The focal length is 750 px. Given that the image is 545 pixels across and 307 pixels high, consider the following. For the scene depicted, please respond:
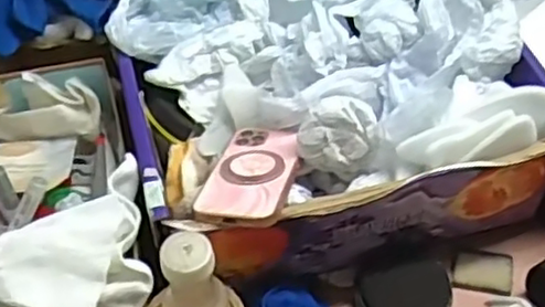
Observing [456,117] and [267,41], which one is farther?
[267,41]

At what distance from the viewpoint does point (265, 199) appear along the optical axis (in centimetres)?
62.5

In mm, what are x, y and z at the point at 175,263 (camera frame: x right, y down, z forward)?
(-72, 82, 558)

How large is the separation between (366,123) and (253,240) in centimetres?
14.6

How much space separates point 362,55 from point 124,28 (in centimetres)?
23.8

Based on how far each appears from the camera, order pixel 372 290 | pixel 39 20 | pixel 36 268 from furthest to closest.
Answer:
pixel 39 20, pixel 372 290, pixel 36 268

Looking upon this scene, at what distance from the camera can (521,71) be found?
28.91 inches

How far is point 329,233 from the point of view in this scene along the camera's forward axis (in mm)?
691

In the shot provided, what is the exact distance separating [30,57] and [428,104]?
17.41 inches

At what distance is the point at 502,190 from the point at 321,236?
183mm

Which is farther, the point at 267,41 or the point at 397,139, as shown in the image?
the point at 267,41

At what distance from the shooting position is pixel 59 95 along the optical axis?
770mm

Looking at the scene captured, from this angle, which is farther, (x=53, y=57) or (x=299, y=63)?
(x=53, y=57)

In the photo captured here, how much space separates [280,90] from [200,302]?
0.737 feet

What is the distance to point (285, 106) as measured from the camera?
71.1 centimetres

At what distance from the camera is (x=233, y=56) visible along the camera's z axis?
2.398ft

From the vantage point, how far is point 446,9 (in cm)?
70.1

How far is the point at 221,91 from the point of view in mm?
727

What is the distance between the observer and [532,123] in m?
0.66

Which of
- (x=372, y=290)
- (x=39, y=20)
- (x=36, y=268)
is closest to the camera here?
(x=36, y=268)

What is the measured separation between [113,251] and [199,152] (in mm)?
151

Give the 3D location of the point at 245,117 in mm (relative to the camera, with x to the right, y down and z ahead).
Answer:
(-26, -35, 732)

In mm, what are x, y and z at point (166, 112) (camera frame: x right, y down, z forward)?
(-101, -39, 710)
